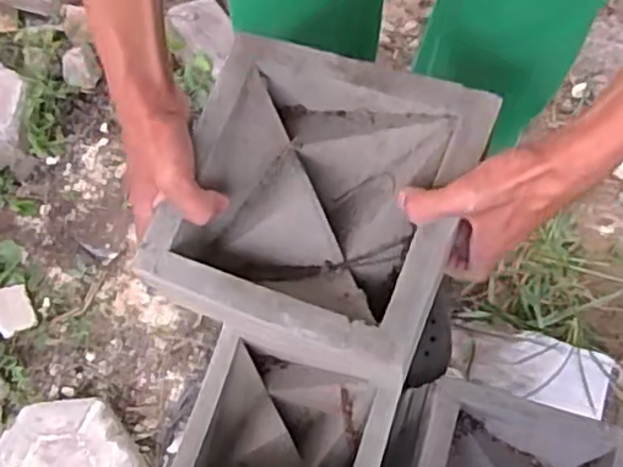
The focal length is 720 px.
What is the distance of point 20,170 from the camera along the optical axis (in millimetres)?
1113

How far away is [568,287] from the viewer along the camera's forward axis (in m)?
1.078

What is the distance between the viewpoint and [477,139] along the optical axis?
49.2 centimetres

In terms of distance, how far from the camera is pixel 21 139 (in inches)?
43.49

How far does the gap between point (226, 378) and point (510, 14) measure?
43.8 cm

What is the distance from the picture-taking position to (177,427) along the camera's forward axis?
1000 mm

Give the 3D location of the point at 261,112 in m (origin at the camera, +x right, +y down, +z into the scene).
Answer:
(-0.039, -0.089, 0.545)

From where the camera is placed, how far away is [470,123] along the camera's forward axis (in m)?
0.495

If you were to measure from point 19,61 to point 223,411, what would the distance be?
0.745 metres

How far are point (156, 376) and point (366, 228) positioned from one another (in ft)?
2.027

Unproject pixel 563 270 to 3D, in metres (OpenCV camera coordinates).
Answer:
(0.363, 0.057, 1.089)

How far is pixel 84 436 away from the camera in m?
0.937

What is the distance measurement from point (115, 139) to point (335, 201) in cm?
69.3

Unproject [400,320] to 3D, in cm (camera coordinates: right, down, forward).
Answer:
(5.4, 5.6, 45.9)

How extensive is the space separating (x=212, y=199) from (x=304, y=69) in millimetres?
119

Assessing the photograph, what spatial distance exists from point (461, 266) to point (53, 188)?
770 millimetres

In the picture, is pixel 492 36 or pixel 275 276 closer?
pixel 275 276

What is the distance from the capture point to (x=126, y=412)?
1005 millimetres

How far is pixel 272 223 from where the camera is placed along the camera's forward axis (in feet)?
1.709
